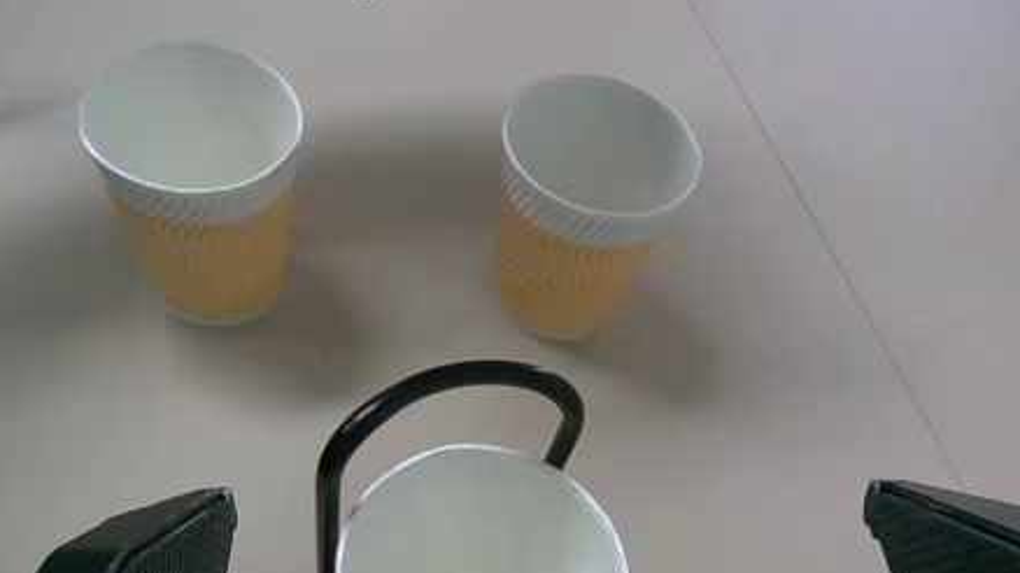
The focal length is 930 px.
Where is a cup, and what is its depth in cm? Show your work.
Location: (192, 129)
Edges: (154, 48), (277, 299)
Span in the image = sqrt((277 - 154)**2 + (299 - 48)**2) = 280 px
Physical span ~ 10.2 cm
Depth = focal length * physical span / span in the image = 930 * 10.2 / 280 = 33.9 cm
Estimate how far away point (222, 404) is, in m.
0.35
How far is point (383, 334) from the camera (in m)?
0.38
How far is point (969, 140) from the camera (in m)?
0.51
